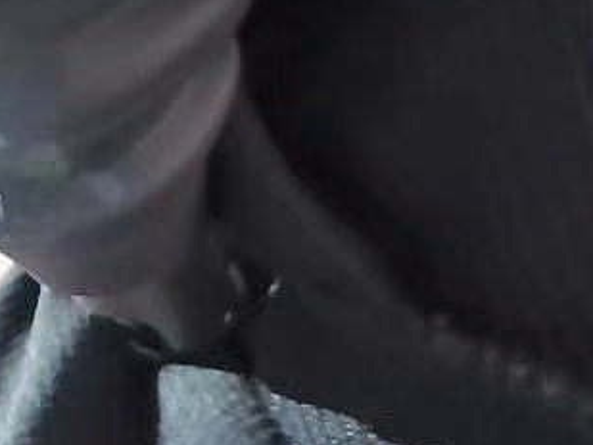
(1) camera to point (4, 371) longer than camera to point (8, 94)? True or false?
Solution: true
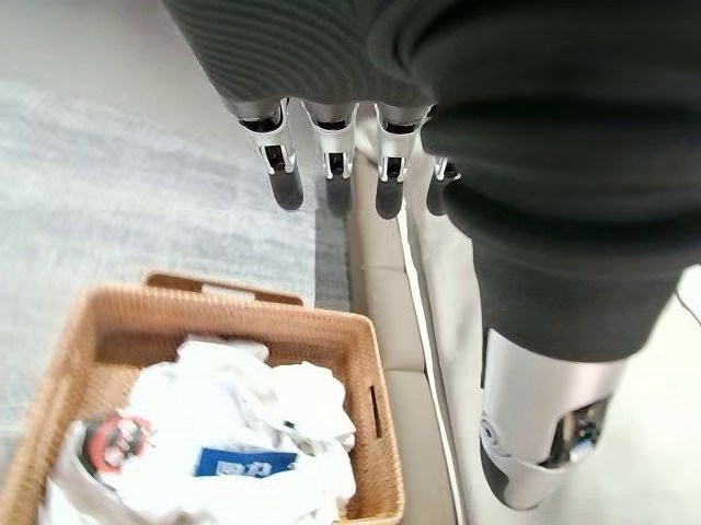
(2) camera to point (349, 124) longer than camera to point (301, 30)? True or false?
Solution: true
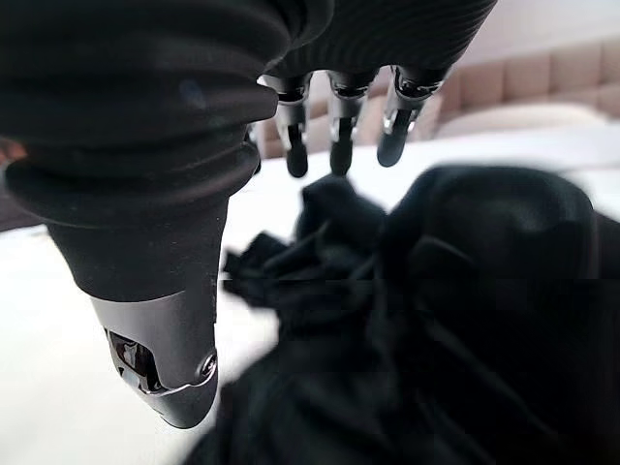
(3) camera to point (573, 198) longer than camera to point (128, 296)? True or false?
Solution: true
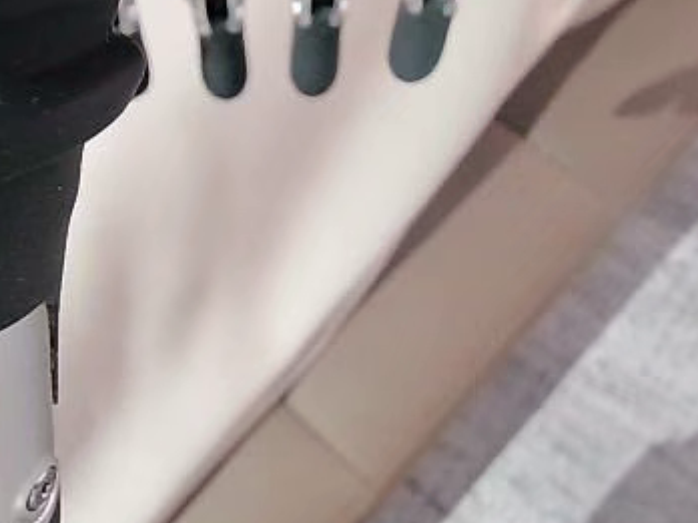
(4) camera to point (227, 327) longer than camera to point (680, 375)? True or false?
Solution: false
